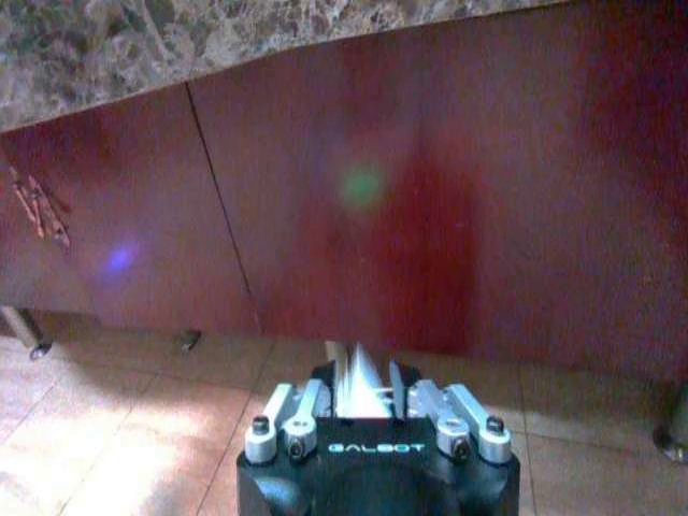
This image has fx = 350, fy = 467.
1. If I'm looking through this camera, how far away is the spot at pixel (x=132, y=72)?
Approx. 35.4 cm.
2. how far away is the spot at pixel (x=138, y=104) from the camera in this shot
Approx. 50.8 cm.
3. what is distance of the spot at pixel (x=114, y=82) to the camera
Approx. 35.4 cm.
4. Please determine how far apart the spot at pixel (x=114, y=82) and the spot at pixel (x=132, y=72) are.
Approx. 2.0 cm.
